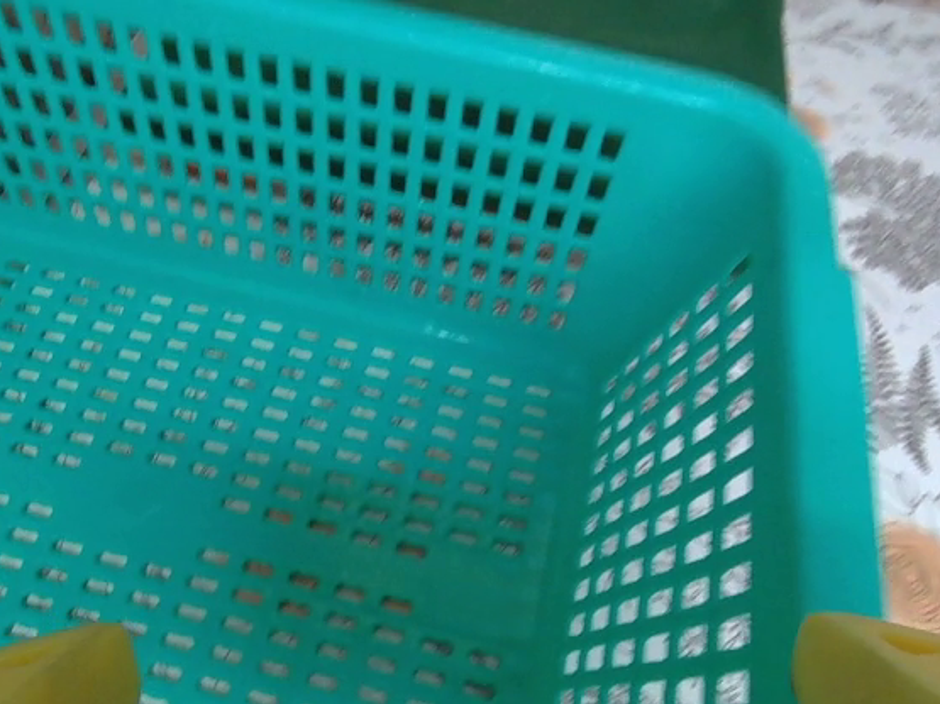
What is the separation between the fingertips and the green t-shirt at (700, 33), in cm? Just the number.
33.0
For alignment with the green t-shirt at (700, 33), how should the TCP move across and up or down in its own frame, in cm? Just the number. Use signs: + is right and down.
(11.7, -9.7)
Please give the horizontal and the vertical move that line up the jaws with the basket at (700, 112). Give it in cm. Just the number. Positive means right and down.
(6.5, -6.6)
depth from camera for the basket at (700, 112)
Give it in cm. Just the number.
17.6
